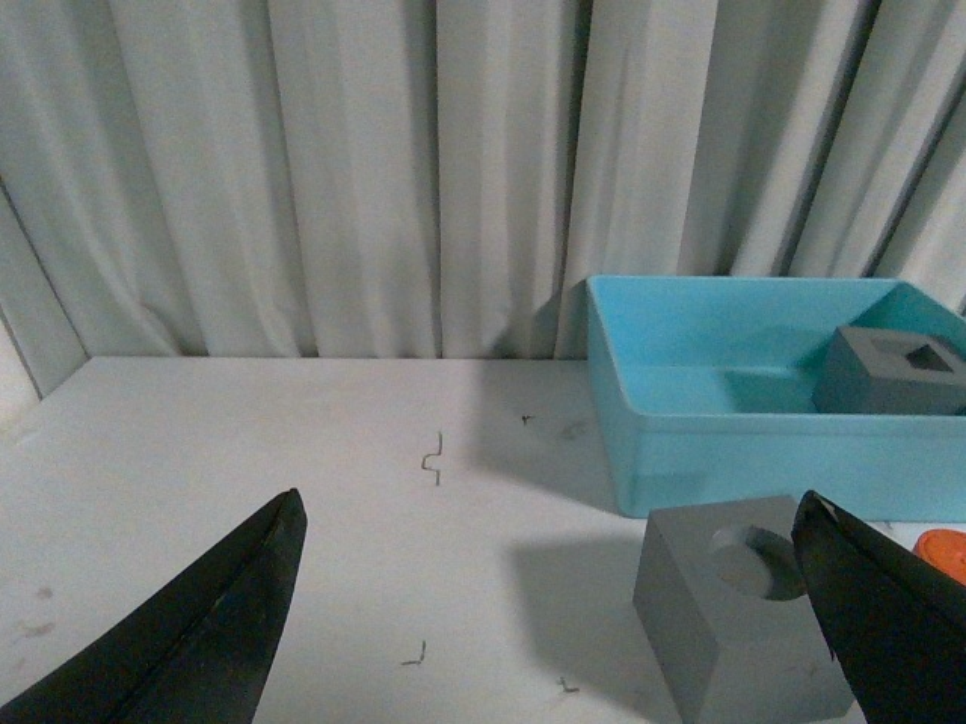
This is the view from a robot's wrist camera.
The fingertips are 10.5 inches off the tabletop.
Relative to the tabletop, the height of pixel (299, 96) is 10.6 inches.
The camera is 13.4 inches above the tabletop.
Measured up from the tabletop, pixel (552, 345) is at 0.7 inches.
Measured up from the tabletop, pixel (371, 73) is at 11.2 inches.
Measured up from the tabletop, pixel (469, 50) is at 11.9 inches.
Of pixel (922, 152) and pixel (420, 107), pixel (420, 107) is higher.
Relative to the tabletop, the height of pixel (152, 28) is 12.5 inches.
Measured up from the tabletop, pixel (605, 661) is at 0.0 inches.
